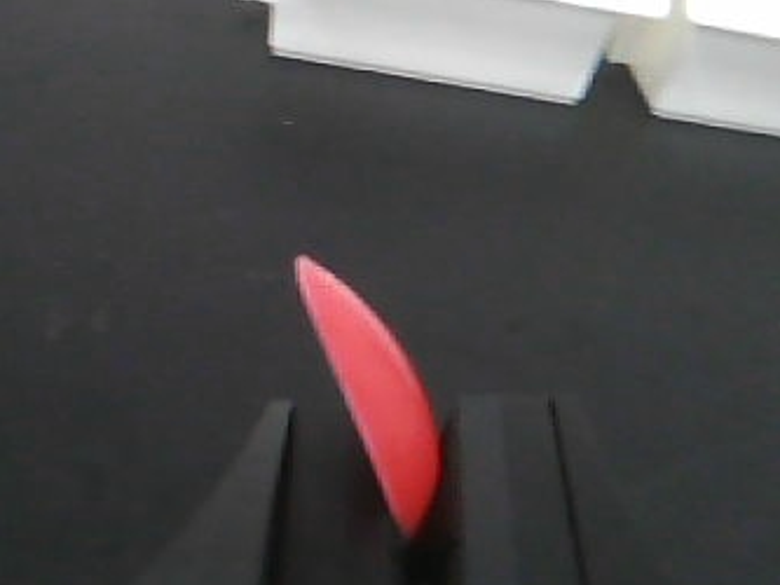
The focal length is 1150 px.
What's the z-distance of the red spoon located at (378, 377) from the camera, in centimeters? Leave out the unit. 10.5
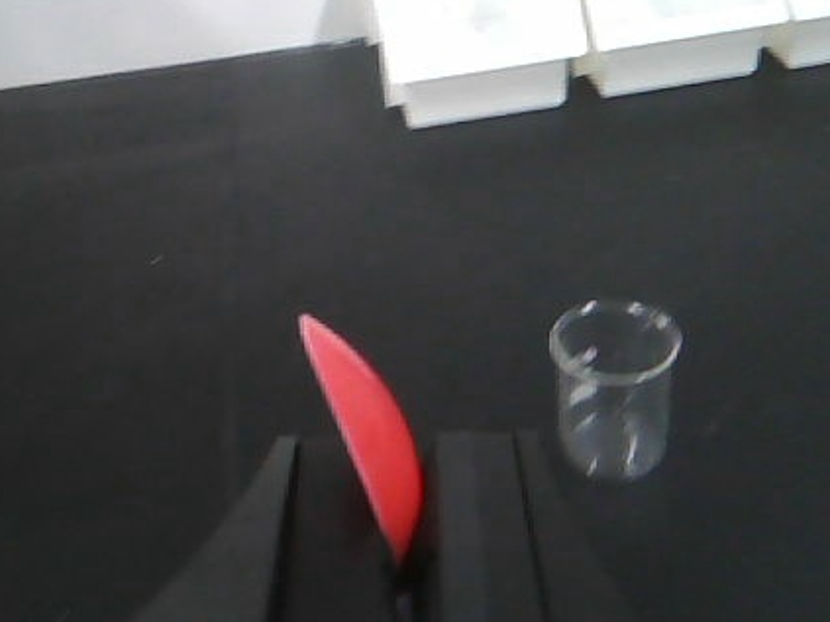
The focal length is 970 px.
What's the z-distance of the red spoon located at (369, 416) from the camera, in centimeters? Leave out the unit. 10.6
